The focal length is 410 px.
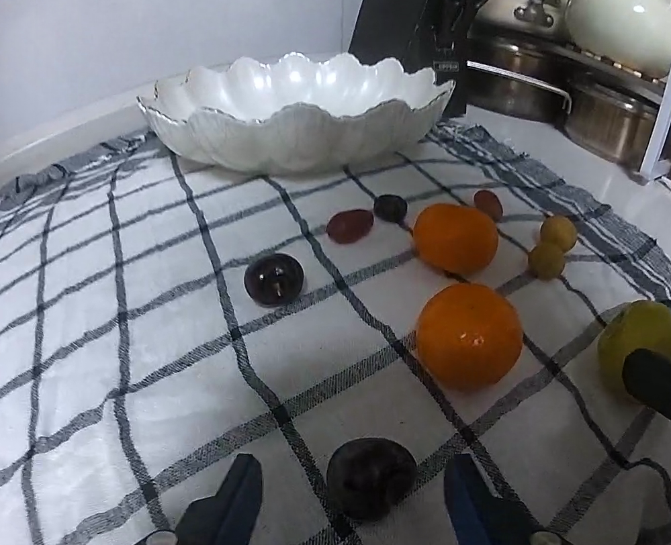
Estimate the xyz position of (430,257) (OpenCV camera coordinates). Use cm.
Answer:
(4.9, -0.9, 21.3)

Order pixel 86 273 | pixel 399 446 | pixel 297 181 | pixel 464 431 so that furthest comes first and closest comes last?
pixel 297 181
pixel 86 273
pixel 464 431
pixel 399 446

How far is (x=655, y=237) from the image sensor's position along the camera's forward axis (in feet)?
0.95

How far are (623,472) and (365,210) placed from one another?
20.1cm

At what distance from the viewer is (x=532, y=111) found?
52.0 centimetres

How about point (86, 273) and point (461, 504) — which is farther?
point (86, 273)

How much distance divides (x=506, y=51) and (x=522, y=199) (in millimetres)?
308

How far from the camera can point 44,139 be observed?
38.3 centimetres

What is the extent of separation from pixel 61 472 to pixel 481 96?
24.37 inches

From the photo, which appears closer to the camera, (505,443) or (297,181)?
(505,443)

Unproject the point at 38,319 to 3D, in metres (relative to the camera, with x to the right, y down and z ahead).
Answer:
(-0.178, 0.018, 0.200)

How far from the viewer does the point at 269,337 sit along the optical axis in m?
0.19

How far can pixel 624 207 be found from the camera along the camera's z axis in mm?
330

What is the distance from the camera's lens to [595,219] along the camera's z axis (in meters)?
0.29

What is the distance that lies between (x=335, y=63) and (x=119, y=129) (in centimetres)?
26.7

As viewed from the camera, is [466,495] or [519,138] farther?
[519,138]

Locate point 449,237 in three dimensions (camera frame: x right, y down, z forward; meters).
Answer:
(0.057, -0.019, 0.204)

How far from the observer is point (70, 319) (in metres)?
0.20

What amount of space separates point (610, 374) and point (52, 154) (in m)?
0.55

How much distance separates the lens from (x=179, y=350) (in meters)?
0.18

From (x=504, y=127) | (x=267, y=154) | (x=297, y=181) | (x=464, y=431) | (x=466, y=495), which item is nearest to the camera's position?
(x=466, y=495)

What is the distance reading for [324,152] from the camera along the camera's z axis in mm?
290

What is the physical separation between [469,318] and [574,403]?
0.07m
